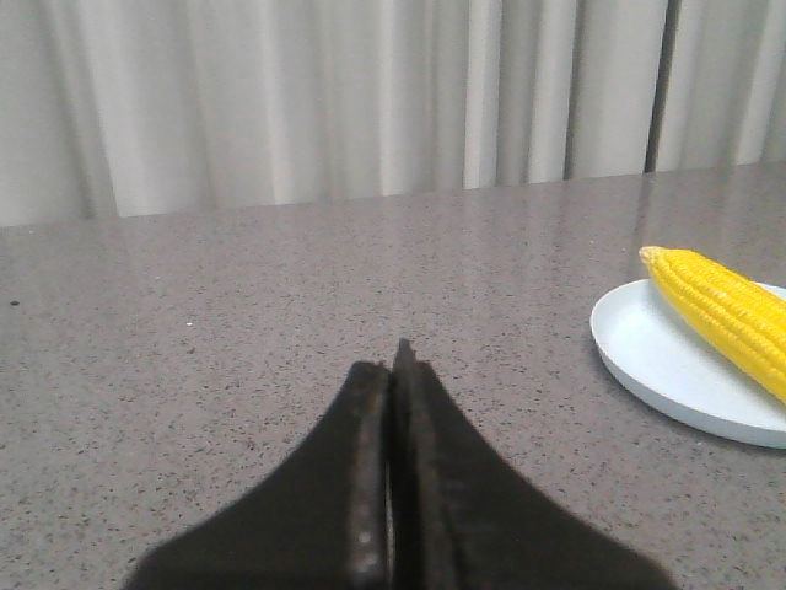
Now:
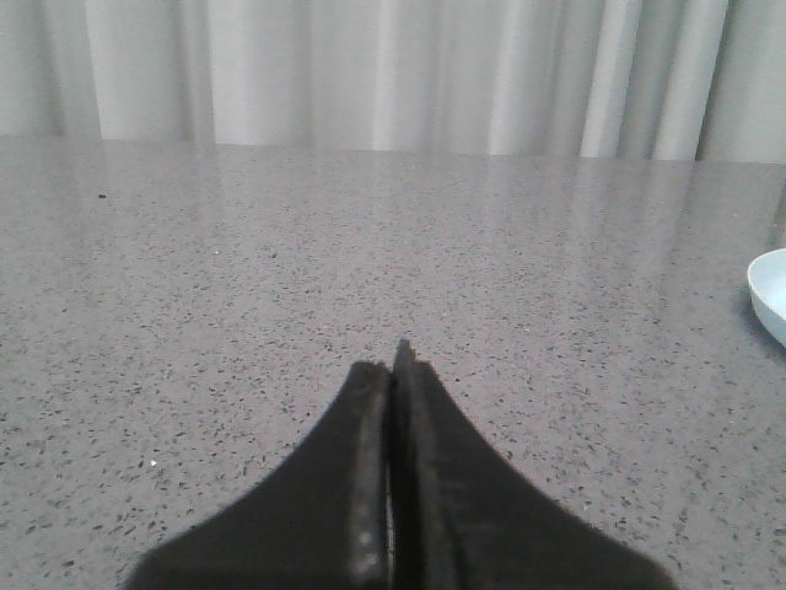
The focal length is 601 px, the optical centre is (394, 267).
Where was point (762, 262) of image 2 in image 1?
[602, 302]
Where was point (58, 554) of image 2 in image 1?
out of view
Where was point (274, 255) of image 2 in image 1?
[195, 348]
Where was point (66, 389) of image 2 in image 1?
[28, 531]
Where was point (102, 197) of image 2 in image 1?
[15, 302]
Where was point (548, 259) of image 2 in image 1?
[439, 315]
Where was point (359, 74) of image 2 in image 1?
[252, 135]
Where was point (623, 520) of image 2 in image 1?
hidden
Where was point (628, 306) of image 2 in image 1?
[504, 356]
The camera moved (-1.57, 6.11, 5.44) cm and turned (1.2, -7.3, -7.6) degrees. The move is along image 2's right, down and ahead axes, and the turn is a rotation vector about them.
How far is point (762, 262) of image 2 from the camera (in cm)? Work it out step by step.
Match in image 1: (602, 302)
Lens distortion: small
With the camera's turn undone = (602, 302) rotated by (-1.2, 7.3, 7.6) degrees = (685, 351)
Parallax in y = 351 − 262 = 89 px
Pixels from centre = 351 − 267 = 84 px
Depth = (focal length × move down − pixels from centre × move ahead) / parallax = (601 × 6.11 − 84 × 5.44) / 89 = (3672.11 − 456.96) / 89 = 3215.15 / 89 = 36.1 cm
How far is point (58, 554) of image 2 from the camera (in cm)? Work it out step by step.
Match in image 1: out of view, so can't triangulate
Depth by eye ≈ 18.2 cm
